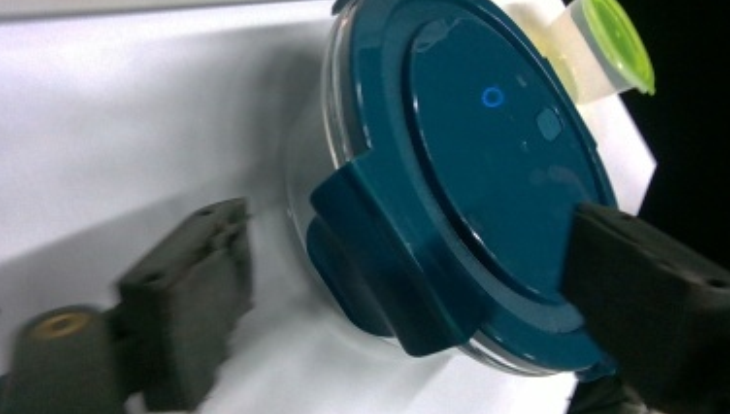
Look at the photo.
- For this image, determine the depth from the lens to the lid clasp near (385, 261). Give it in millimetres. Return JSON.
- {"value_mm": 98}
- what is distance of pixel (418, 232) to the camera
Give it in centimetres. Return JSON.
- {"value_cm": 10}
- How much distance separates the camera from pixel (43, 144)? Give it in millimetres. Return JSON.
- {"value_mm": 118}
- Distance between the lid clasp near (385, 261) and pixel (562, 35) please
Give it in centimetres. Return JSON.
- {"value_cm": 34}
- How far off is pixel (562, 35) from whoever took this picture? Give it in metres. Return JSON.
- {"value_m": 0.36}
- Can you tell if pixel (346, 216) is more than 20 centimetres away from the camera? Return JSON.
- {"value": false}
